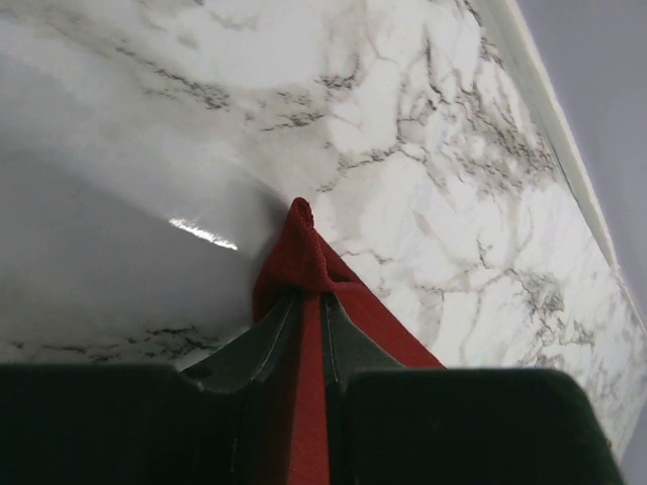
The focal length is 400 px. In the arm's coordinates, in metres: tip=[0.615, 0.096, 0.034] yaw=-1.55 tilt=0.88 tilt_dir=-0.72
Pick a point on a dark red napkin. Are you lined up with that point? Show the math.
Dark red napkin: at (301, 263)
Spot straight below the gripper: (309, 297)
Gap right in the picture ~ -0.002 m
Gap up in the picture ~ 0.013 m
Picture right, in the arm's axes = (cos(yaw), sin(yaw)) = (cos(-1.55), sin(-1.55)) = (0.021, -1.000)
Picture up, in the arm's axes = (-sin(yaw), cos(yaw)) = (1.000, 0.021)
Move = gap right * picture right + gap up * picture up = -0.002 * (0.021, -1.000) + 0.013 * (1.000, 0.021) = (0.013, 0.002) m
New position = tip + move = (0.615, 0.096) + (0.013, 0.002) = (0.628, 0.098) m
Length of the move = sqrt(0.013**2 + 0.002**2) = 0.013 m
Lined up (within 0.02 m)? 0.013 < 0.02, so yes
